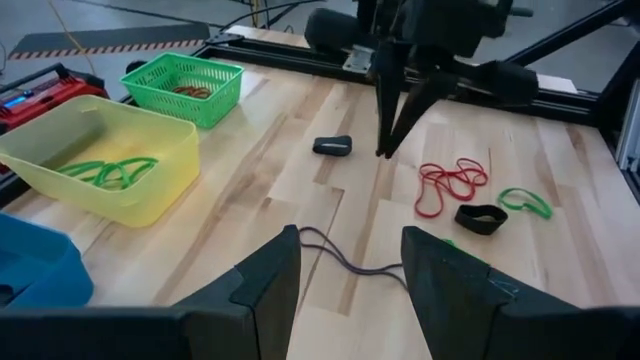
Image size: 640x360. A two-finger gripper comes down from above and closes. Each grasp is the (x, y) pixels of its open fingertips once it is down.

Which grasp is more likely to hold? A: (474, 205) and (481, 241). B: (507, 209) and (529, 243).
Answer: A

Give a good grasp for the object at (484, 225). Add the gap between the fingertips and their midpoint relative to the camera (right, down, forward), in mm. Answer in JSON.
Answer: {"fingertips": [[445, 223], [509, 216]], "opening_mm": 81, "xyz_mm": [179, 43, 372]}

